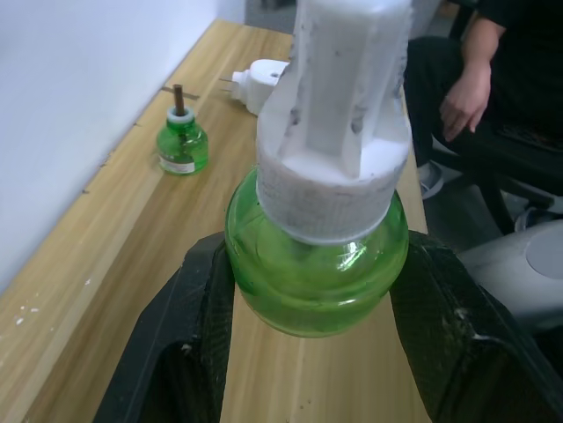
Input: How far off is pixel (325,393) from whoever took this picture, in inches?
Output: 8.4 in.
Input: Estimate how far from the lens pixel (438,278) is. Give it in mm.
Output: 68 mm.
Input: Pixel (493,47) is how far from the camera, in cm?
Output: 81.3 cm.
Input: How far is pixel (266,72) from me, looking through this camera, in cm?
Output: 33.1 cm.
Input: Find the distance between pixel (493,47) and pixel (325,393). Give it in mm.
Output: 918 mm.
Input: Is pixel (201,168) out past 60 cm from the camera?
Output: No.
